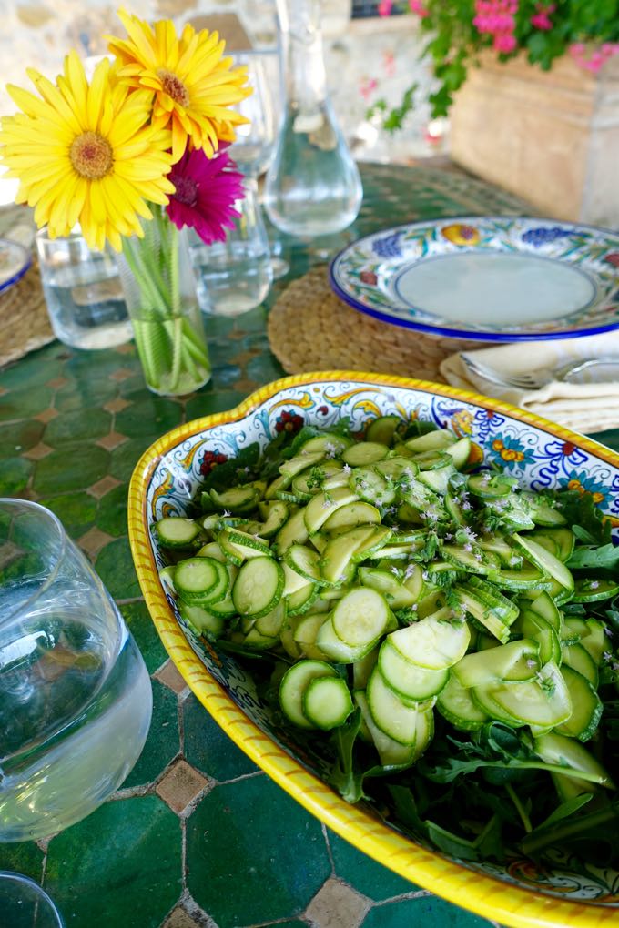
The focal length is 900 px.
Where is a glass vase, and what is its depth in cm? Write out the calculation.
Location: (164, 307)
Opposite edges: (153, 206), (179, 395)
Span in the image = √((179 - 153)² + (395 - 206)²) = 191 px
Actual span ≈ 14.7 cm
Depth = focal length · actual span / span in the image = 900 · 14.7 / 191 = 69.3 cm
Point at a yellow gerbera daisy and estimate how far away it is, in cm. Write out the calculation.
Location: (182, 81)
Opposite edges: (119, 12), (232, 136)
Span in the image = √((232 - 119)² + (136 - 12)²) = 168 px
Actual span ≈ 11.0 cm
Depth = focal length · actual span / span in the image = 900 · 11.0 / 168 = 58.9 cm
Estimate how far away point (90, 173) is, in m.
0.580
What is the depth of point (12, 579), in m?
0.507
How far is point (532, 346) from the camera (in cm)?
72.4
